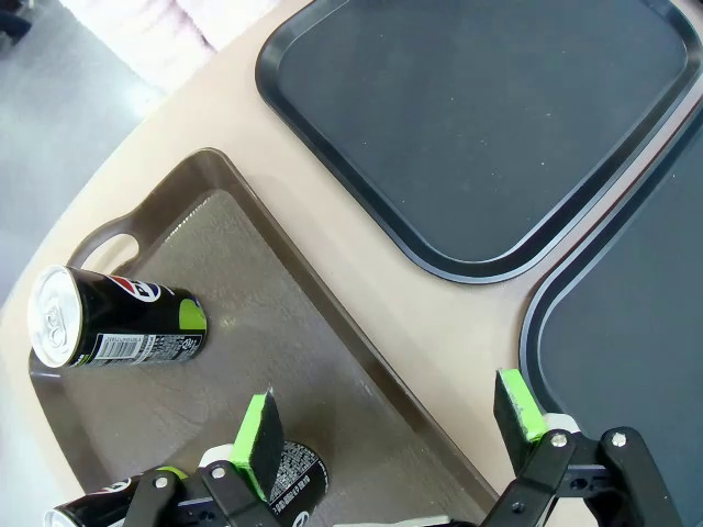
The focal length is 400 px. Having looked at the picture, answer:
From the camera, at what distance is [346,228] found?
26.0cm

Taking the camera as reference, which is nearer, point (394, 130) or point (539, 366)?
point (539, 366)

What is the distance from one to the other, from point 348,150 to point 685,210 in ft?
0.82

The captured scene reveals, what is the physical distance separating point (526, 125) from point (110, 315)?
0.28 m

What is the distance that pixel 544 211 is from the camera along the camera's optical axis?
23.3 centimetres

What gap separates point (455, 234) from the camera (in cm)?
24.4

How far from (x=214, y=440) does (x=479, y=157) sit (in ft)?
0.88

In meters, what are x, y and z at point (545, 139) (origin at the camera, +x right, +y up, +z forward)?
(0.132, 0.088, 0.239)

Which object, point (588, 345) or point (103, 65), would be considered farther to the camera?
point (103, 65)

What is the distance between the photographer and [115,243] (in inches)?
11.61

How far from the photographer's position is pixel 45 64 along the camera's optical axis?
891mm

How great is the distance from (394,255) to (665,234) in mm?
193

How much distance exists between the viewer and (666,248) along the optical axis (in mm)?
212

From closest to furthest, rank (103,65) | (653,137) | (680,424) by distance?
(680,424), (653,137), (103,65)

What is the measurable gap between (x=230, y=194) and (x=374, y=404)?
0.18 meters

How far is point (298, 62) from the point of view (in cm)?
28.7

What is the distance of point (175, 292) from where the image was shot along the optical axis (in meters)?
0.24

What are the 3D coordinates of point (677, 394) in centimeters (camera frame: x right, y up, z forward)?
(22.3, -8.6, 19.7)

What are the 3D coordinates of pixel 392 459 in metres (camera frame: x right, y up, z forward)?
(0.026, -0.119, 0.230)

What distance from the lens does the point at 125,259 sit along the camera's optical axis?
29.1cm

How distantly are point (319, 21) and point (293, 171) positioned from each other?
0.464ft

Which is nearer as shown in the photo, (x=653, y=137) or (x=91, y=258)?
(x=653, y=137)

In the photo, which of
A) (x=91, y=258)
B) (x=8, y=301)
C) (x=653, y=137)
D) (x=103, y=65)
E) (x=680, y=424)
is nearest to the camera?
(x=680, y=424)
